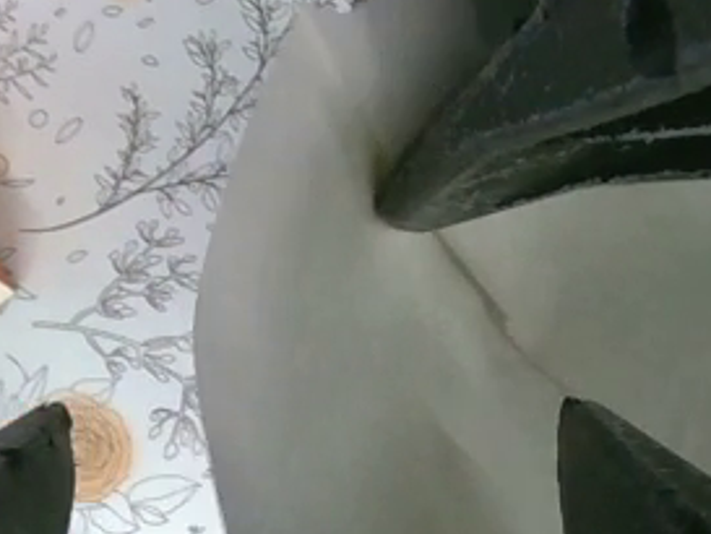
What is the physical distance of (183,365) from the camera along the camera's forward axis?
35.1 cm

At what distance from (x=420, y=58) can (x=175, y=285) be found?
21.9 cm

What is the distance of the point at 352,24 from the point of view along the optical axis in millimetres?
141

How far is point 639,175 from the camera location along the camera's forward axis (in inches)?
5.36

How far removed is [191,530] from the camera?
355mm

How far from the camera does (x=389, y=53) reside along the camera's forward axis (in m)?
0.144

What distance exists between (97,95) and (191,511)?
14.8 cm

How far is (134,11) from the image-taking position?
0.345 metres

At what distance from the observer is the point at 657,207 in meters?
0.160

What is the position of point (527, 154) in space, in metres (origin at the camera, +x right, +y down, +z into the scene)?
(0.020, -0.013, 0.122)

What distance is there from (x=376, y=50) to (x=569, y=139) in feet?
0.117

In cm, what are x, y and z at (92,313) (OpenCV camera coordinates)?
(-9.1, 1.6, 35.2)

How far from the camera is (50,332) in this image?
0.353 meters

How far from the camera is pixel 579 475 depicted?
13.8cm

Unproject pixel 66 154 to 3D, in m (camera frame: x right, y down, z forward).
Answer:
(-0.099, -0.038, 0.349)
